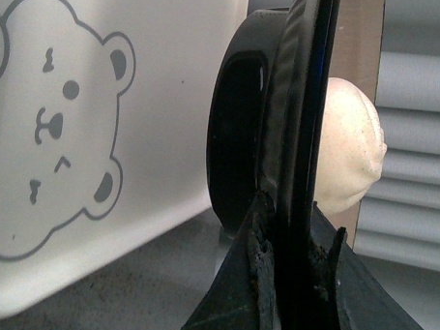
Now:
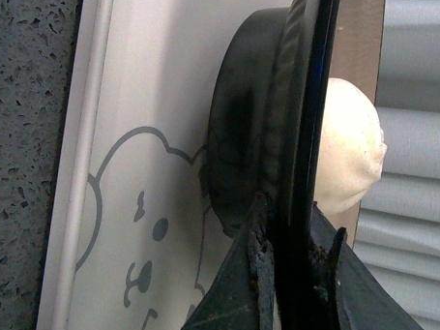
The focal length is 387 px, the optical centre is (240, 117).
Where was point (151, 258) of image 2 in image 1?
[61, 111]
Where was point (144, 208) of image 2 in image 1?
[53, 63]
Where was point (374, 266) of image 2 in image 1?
hidden
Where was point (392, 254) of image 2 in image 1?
hidden
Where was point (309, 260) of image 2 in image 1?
on the gripper
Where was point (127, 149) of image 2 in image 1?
[33, 3]
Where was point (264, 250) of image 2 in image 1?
on the gripper
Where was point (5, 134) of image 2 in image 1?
out of view
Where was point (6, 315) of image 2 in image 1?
out of view
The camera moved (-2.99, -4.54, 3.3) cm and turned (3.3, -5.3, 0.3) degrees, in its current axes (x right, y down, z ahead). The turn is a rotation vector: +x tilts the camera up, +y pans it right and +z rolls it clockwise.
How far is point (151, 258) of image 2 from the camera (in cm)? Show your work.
In image 1: (61, 111)
Lens distortion: small
With the camera's turn undone = (61, 111) rotated by (-3.3, 5.3, -0.3) degrees = (103, 134)
Parallax in y = 134 - 258 = -124 px
Pixels from centre = 134 - 117 = 17 px
Depth = (focal length * move down - pixels from centre * move ahead) / parallax = (387 * (-4.54) - 17 * 3.3) / (-124) = (-1756.98 - 56.1) / (-124) = -1813.08 / (-124) = 14.6 cm
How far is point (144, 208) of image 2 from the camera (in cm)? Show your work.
In image 1: (53, 63)
Lens distortion: small
With the camera's turn undone = (53, 63) rotated by (-3.3, 5.3, -0.3) degrees = (96, 88)
Parallax in y = 88 - 208 = -120 px
Pixels from centre = 88 - 117 = -29 px
Depth = (focal length * move down - pixels from centre * move ahead) / parallax = (387 * (-4.54) - (-29) * 3.3) / (-120) = (-1756.98 - (-95.7)) / (-120) = -1661.28 / (-120) = 13.8 cm
